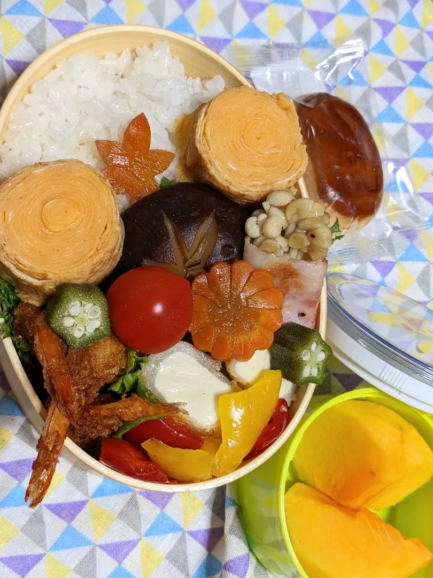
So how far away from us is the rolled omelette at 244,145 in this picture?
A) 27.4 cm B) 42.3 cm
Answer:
A) 27.4 cm
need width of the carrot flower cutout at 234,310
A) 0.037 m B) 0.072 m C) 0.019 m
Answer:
A) 0.037 m
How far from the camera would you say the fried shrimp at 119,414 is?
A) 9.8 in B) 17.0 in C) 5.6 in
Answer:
A) 9.8 in
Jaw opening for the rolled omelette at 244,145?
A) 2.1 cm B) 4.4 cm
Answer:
B) 4.4 cm
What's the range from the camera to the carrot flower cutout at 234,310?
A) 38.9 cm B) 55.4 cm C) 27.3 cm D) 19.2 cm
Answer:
C) 27.3 cm
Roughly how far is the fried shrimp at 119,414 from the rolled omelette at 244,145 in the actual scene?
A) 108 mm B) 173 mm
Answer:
A) 108 mm
